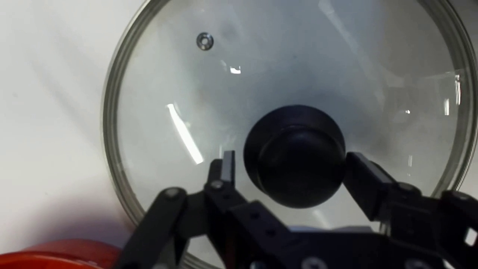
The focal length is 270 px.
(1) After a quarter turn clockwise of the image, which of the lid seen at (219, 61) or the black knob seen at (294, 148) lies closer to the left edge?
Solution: the black knob
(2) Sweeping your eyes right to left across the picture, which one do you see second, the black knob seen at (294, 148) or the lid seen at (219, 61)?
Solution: the lid
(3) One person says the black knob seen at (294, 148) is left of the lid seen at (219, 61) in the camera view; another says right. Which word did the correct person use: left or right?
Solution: right
